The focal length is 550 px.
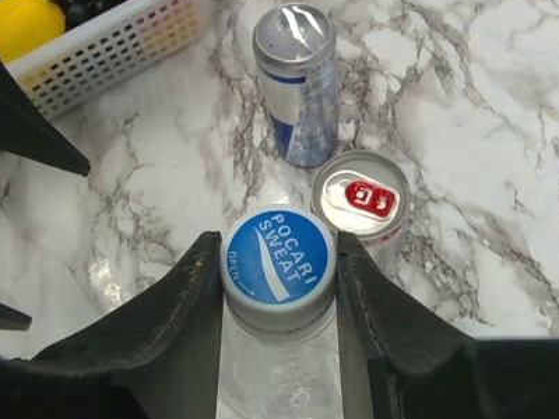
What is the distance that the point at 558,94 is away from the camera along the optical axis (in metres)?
0.443

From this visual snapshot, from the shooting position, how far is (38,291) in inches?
16.72

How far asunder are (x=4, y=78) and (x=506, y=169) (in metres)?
0.349

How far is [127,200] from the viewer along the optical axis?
0.448 metres

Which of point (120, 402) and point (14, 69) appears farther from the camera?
point (14, 69)

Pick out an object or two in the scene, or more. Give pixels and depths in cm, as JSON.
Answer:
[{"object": "blue bottle cap", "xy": [278, 253], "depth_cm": 13.0}]

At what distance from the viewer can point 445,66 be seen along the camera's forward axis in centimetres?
46.6

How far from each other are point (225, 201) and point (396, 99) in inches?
6.57

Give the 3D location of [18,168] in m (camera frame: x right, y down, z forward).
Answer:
(-0.220, -0.035, 0.471)

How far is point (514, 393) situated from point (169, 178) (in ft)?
1.409

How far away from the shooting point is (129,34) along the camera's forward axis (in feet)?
1.410

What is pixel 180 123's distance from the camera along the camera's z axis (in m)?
0.472

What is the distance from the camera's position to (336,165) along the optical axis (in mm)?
292

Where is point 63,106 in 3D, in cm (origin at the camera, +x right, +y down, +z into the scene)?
(-18.5, -8.8, 47.2)

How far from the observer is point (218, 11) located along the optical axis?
0.519 meters

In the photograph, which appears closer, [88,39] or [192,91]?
[88,39]

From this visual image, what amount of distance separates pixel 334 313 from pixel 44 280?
13.72 inches

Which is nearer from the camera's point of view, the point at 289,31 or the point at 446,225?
the point at 289,31
